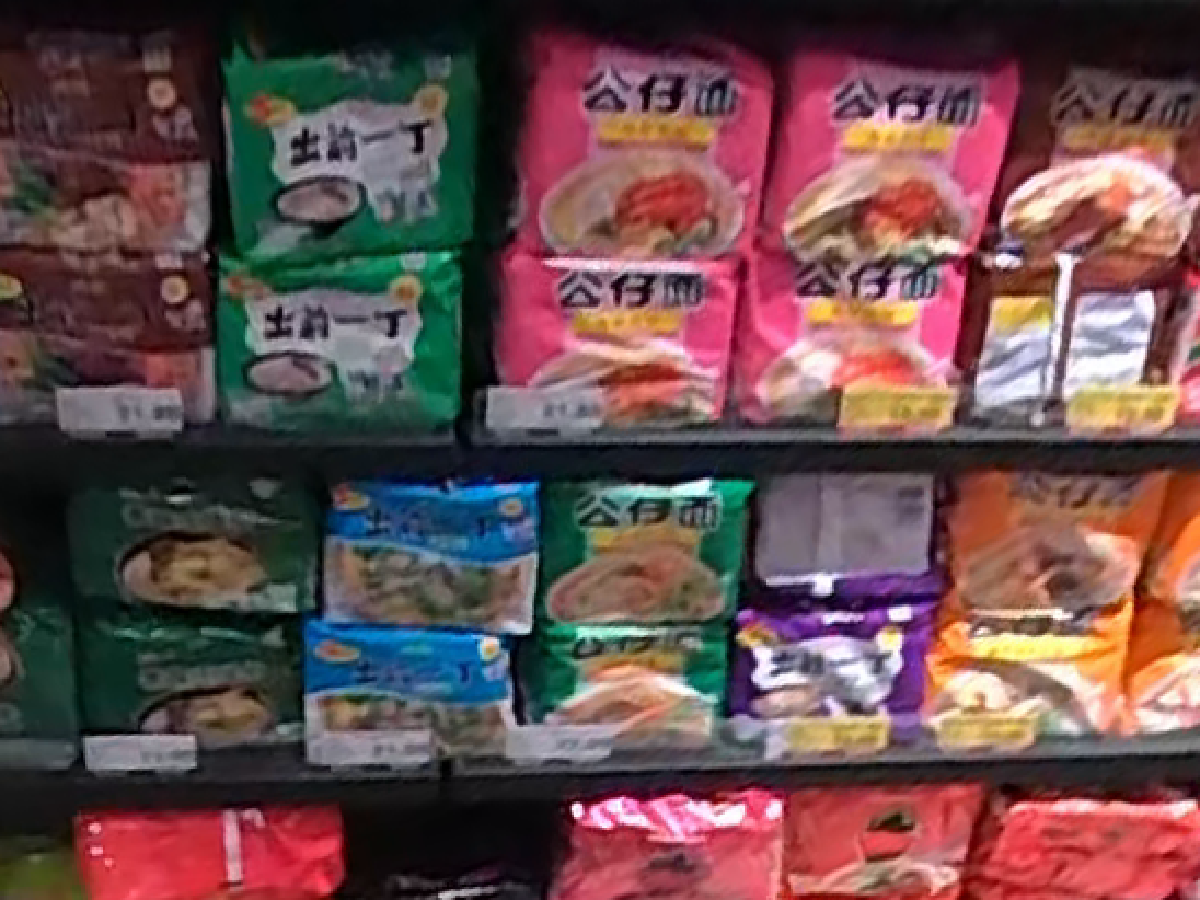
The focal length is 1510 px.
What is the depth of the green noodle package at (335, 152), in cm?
103.8
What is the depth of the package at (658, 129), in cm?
103.0
